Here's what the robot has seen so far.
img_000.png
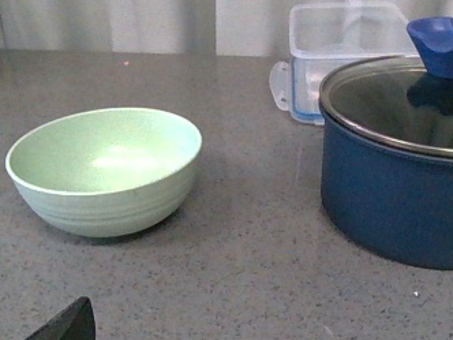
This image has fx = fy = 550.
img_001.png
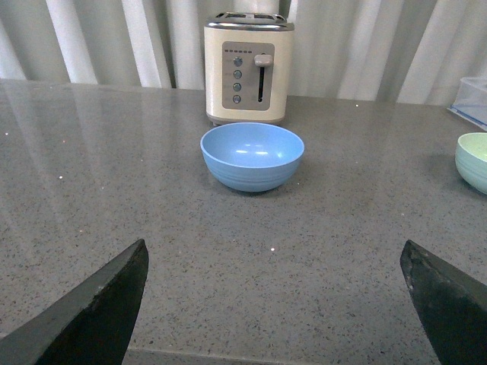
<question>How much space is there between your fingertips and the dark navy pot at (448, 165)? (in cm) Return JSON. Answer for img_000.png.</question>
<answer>{"result_cm": 22.4}</answer>
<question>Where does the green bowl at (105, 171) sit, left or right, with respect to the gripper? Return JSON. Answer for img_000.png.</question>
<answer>{"result": "left"}</answer>
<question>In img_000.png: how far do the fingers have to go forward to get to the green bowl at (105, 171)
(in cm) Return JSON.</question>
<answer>{"result_cm": 30.4}</answer>
